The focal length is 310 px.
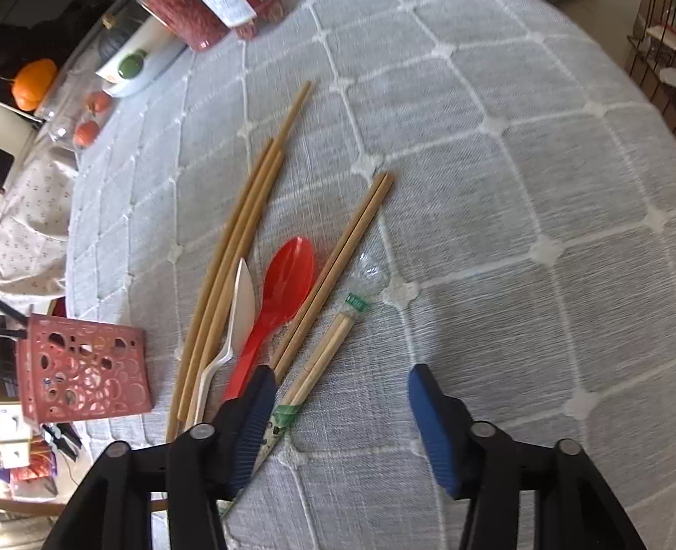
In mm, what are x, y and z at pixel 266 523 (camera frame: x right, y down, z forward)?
(-44, 147, 136)

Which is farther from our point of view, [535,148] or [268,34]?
[268,34]

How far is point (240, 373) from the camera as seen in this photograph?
0.501ft

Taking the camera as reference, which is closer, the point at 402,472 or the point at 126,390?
the point at 402,472

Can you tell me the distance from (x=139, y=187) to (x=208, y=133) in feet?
0.300

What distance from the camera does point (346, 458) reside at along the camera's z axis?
0.421 ft

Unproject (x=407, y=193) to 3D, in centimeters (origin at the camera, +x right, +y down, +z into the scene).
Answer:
(3.3, -4.0, 14.3)

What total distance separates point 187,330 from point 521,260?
0.191 meters

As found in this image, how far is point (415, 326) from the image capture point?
0.129m

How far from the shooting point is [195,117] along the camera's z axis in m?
0.222

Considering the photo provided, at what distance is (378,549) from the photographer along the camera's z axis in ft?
0.359

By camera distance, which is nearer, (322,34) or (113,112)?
(322,34)

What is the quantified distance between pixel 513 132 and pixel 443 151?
0.131 feet

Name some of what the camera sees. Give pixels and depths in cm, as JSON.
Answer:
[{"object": "wrapped chopsticks", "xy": [326, 355], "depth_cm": 13.7}]

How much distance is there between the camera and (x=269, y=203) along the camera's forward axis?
17.2 centimetres

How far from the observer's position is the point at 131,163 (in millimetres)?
252

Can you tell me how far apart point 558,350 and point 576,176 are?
0.274 feet

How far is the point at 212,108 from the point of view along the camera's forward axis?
0.215 meters
